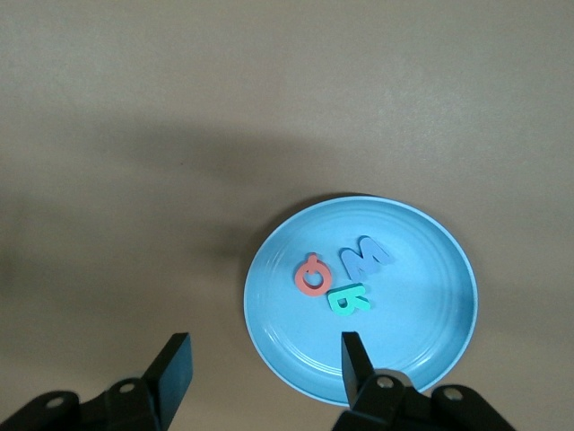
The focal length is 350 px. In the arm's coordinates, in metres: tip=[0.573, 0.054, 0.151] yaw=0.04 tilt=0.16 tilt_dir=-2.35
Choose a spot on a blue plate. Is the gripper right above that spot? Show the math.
Blue plate: pixel (379, 246)
Where the gripper would land: (294, 248)
Gap right in the picture: about 0.074 m
Gap up in the picture: about 0.002 m
Picture right, in the arm's axes = (cos(yaw), sin(yaw)) = (cos(0.04), sin(0.04)) = (0.999, 0.040)
Picture up, in the arm's axes = (-sin(yaw), cos(yaw)) = (-0.040, 0.999)
Move = gap right * picture right + gap up * picture up = 0.074 * (0.999, 0.040) + 0.002 * (-0.040, 0.999) = (0.074, 0.005) m
New position = tip + move = (0.573, 0.054) + (0.074, 0.005) = (0.647, 0.059) m
Distance to move = sqrt(0.074^2 + 0.005^2) = 0.074 m
Lined up (within 0.02 m)? 0.074 >= 0.02, so no
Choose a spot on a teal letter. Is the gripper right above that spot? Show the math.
Teal letter: pixel (345, 298)
Where the gripper would land: (294, 248)
Gap right in the picture: about 0.046 m
Gap up in the picture: about -0.046 m
Picture right, in the arm's axes = (cos(yaw), sin(yaw)) = (cos(0.04), sin(0.04)) = (0.999, 0.040)
Picture up, in the arm's axes = (-sin(yaw), cos(yaw)) = (-0.040, 0.999)
Move = gap right * picture right + gap up * picture up = 0.046 * (0.999, 0.040) + (-0.046) * (-0.040, 0.999) = (0.048, -0.044) m
New position = tip + move = (0.573, 0.054) + (0.048, -0.044) = (0.621, 0.010) m
Distance to move = sqrt(0.048^2 + (-0.044)^2) = 0.065 m
Lined up (within 0.02 m)? 0.065 >= 0.02, so no
